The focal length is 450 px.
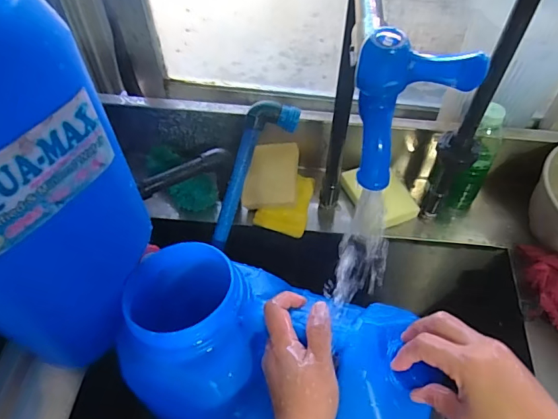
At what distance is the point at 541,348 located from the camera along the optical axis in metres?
0.536

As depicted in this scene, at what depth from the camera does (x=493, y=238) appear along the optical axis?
640 millimetres

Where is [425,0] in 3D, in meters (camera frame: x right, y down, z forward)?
(0.208, -0.295, 0.613)

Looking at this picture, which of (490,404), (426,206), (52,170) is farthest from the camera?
(426,206)

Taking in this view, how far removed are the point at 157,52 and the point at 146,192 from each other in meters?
0.284

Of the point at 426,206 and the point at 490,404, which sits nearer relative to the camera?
the point at 490,404

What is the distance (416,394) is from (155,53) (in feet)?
2.087

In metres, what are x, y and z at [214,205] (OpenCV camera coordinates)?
(-0.094, -0.006, 0.674)

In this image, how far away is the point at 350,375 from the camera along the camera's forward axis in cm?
38.1

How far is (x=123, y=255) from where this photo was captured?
1.549 feet

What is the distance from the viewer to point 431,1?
61.1 cm

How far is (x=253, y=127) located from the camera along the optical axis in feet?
1.994

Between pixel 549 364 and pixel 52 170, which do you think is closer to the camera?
pixel 52 170

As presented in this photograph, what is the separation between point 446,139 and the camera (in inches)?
20.93

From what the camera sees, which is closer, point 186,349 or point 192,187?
point 186,349

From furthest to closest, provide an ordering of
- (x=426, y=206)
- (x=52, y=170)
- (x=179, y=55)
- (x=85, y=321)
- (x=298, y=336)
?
(x=179, y=55) > (x=426, y=206) > (x=85, y=321) > (x=298, y=336) > (x=52, y=170)

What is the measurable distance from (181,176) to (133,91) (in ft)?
0.899

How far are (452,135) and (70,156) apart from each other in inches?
16.06

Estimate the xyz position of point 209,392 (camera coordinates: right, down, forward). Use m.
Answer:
(-0.066, 0.177, 0.446)

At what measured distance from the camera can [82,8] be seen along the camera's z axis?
650 mm

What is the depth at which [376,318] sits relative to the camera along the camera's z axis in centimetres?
41.7

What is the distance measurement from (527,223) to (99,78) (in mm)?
697

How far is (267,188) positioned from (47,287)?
29.4 cm
